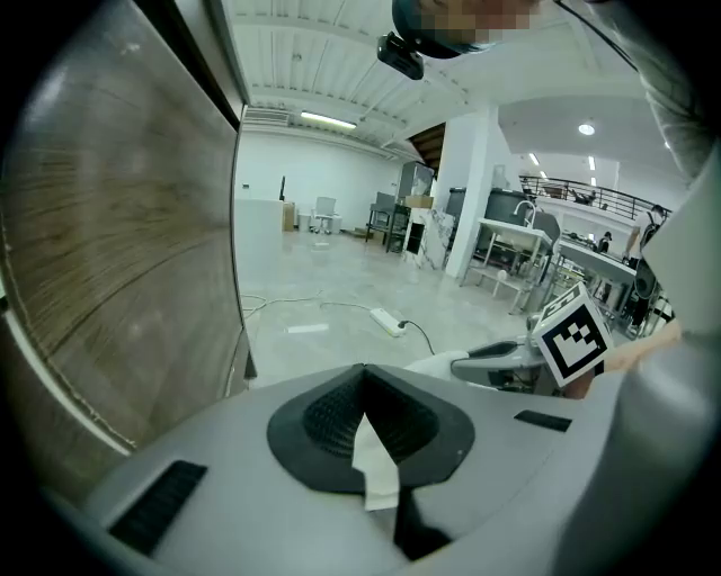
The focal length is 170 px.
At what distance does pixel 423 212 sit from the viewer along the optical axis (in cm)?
212.2

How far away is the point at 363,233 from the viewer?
4453 millimetres

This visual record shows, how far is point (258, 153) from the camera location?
10.895 ft

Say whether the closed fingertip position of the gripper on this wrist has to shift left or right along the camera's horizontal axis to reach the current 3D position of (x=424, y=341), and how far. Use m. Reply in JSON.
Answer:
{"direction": "right", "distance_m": 0.300}

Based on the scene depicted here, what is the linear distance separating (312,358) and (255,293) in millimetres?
625

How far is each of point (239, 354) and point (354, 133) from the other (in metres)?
5.422

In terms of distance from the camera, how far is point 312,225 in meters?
4.264

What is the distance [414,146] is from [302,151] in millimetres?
2885

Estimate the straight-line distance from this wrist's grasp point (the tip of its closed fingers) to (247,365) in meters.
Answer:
0.530

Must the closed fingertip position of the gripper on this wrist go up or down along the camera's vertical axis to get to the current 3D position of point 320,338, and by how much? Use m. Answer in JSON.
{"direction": "down", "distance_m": 0.183}

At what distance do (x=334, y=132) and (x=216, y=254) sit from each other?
5.191 metres

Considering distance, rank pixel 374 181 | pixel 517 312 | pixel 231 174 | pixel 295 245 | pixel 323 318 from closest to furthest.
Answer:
pixel 231 174 → pixel 323 318 → pixel 517 312 → pixel 295 245 → pixel 374 181

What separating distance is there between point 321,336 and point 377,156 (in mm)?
5546

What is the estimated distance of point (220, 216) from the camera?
0.248m

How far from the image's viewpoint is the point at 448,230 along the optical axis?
2161 millimetres

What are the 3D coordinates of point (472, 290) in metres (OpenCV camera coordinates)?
(1.237, 0.082, 1.705)

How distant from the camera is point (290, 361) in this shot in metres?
0.557

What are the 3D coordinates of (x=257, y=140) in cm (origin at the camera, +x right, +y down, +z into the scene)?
(-262.8, -364.3, 314.6)

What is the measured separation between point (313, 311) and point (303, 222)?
3783 mm

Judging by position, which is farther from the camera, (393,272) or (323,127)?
(323,127)

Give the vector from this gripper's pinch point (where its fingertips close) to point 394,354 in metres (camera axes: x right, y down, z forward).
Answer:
(0.132, 0.247, 0.567)

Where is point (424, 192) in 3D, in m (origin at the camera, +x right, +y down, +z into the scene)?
(1.413, -2.046, 3.457)

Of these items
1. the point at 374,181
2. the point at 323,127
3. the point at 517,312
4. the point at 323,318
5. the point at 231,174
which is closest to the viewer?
the point at 231,174

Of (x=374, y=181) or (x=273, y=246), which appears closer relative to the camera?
(x=273, y=246)

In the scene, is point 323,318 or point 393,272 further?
point 393,272

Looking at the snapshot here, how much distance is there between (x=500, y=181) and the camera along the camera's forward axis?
8.748 feet

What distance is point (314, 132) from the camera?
333.2 centimetres
